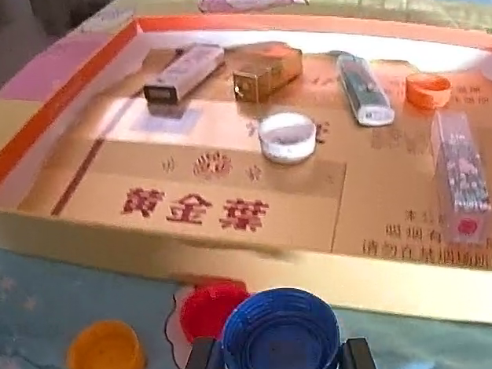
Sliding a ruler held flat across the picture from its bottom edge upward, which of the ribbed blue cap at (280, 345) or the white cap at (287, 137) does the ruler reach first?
the ribbed blue cap

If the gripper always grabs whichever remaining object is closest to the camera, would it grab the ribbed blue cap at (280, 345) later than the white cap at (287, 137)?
no

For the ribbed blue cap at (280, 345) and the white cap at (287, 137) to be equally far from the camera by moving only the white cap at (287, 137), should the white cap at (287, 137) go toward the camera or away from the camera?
toward the camera

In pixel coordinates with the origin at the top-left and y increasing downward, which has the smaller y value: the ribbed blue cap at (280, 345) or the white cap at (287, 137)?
the white cap

